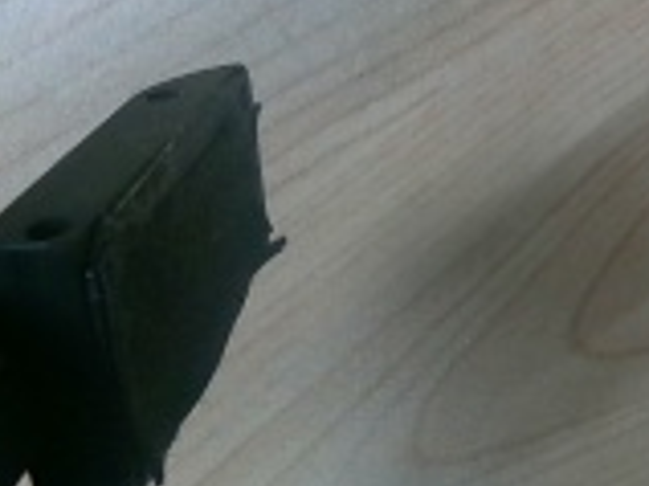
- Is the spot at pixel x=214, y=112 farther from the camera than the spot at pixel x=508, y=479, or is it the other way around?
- The spot at pixel x=508, y=479
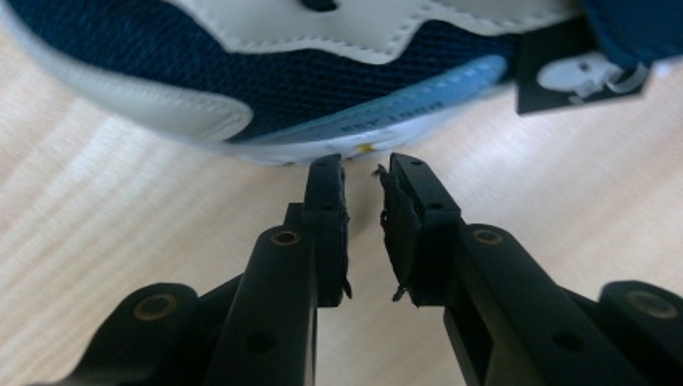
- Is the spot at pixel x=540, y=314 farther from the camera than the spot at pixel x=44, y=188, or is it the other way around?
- The spot at pixel x=44, y=188
